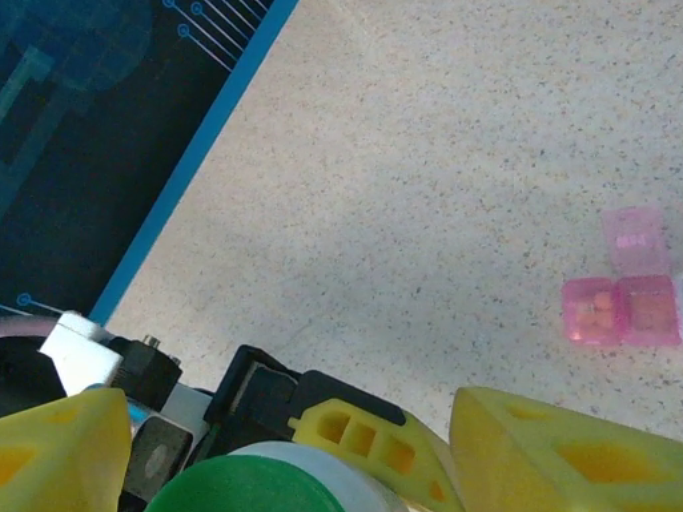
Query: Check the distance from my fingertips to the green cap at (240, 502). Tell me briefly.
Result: The straight-line distance between the gripper tips and the green cap at (240, 502) is 1.6 cm.
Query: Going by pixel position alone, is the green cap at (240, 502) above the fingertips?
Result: No.
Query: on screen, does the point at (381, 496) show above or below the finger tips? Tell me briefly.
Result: The point at (381, 496) appears below the finger tips in the photo.
